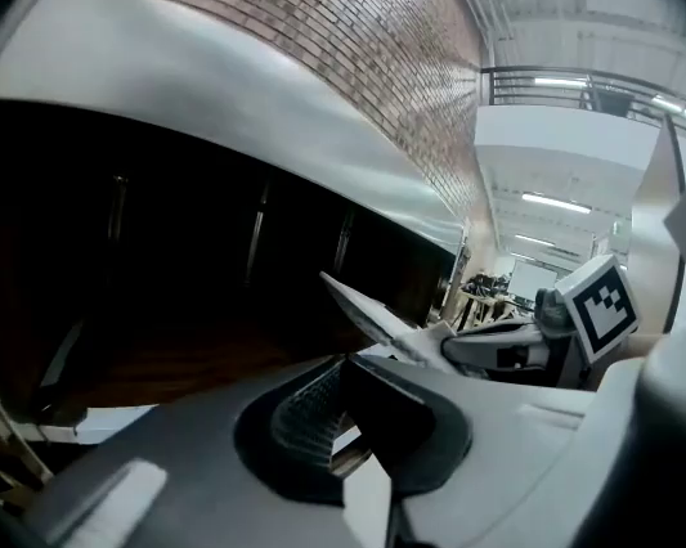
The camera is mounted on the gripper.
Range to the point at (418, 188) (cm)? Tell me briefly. I'd say 24.0 centimetres.
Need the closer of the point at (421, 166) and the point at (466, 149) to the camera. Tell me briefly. Looks like the point at (421, 166).
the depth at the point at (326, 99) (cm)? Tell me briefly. Approximately 11.4 centimetres.
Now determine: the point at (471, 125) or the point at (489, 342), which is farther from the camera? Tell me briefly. The point at (471, 125) is the more distant one.
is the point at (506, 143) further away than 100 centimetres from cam yes
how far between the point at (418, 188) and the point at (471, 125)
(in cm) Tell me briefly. About 260.1 centimetres apart.
